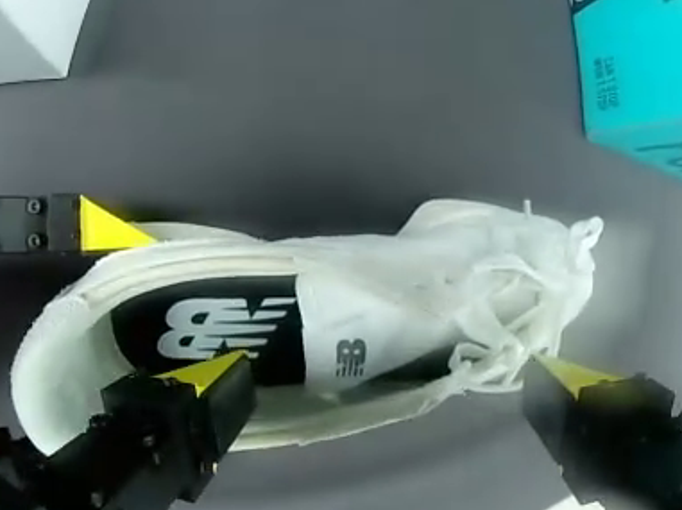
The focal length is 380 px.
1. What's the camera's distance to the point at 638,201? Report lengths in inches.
11.6
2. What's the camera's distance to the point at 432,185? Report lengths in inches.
8.7
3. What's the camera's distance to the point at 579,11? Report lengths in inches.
9.3
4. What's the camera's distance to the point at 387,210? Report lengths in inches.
8.4
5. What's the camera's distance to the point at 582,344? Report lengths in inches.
11.2
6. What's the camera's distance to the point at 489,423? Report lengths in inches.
10.1
